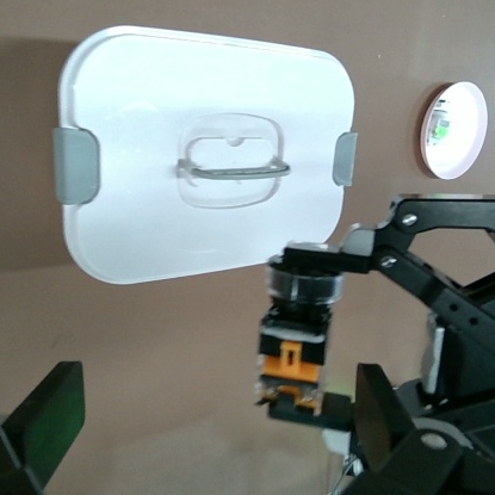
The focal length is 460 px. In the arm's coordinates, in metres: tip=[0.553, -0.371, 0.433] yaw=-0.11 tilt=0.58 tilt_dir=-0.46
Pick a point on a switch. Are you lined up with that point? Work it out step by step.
Switch: pixel (298, 329)
Where the gripper would land: (60, 210)
Gap right in the image ~ 0.050 m
Gap up in the image ~ -0.001 m
Image right, in the arm's axes = (cos(yaw), sin(yaw)) = (cos(-0.11), sin(-0.11)) = (0.994, -0.110)
Image up, in the arm's axes = (-sin(yaw), cos(yaw)) = (0.110, 0.994)
Move = gap right * image right + gap up * image up = 0.050 * (0.994, -0.110) + (-0.001) * (0.110, 0.994) = (0.050, -0.006) m
Goal = tip + move = (0.553, -0.371) + (0.050, -0.006) = (0.603, -0.377) m
Distance to move = sqrt(0.050**2 + (-0.006)**2) = 0.050 m
Lined up (within 0.02 m)? 0.050 >= 0.02, so no
